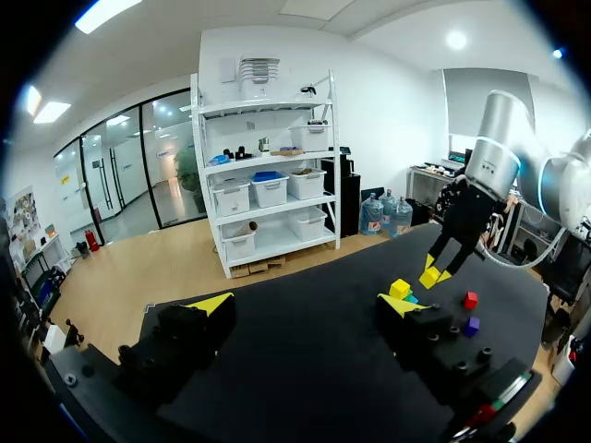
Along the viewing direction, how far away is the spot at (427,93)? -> 208 centimetres
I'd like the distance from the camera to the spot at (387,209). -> 202 centimetres
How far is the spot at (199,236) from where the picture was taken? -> 231 centimetres
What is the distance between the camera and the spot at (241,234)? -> 156 centimetres
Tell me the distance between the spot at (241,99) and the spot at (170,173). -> 186 centimetres
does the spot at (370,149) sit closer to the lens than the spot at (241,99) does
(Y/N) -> N
